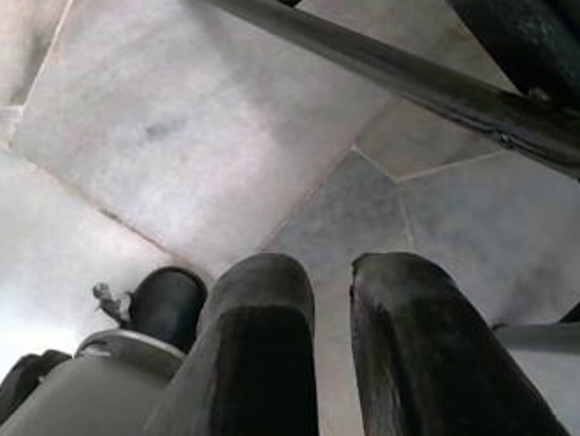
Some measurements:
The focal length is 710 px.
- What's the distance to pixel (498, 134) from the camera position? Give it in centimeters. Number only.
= 29
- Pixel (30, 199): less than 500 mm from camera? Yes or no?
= no
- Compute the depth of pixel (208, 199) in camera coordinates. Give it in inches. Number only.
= 25
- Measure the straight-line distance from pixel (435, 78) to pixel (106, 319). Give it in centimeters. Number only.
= 43
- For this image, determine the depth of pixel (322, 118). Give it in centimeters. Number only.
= 65
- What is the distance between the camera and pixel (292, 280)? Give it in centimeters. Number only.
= 9
